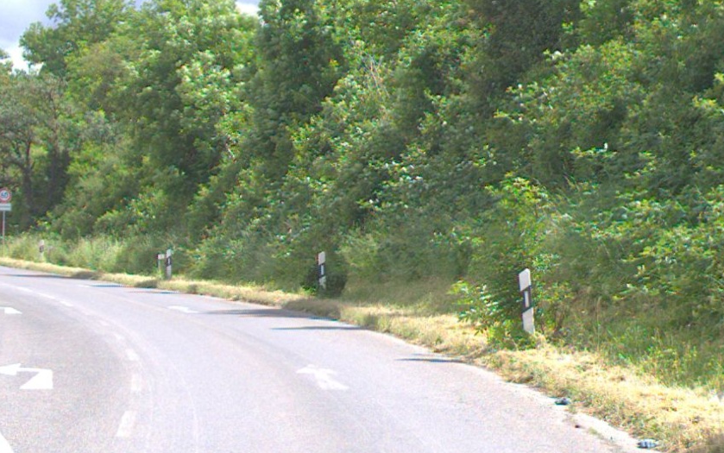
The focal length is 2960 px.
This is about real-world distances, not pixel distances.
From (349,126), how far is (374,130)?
4.68 meters

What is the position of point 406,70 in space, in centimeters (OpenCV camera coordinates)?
(107, -375, 7130)

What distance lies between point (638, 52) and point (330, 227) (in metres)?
23.4

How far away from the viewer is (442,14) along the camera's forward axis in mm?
71996

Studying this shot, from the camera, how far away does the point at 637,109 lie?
4172 cm

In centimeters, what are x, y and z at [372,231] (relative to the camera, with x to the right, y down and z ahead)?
(22, 11, 6193)

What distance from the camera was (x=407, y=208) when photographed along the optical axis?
196ft

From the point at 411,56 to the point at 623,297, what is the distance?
36.5 meters

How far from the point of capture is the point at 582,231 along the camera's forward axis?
3956cm

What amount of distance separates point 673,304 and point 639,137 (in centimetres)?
850

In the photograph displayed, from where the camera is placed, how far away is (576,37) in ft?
170

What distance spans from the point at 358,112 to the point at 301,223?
3.31m

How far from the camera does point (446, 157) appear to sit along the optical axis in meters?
59.5

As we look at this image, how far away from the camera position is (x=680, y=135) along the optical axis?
37.9 metres

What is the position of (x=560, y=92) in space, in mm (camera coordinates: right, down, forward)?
(3191, -2133, 47501)

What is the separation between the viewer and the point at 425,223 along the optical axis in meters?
58.4

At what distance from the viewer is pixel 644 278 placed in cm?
3524
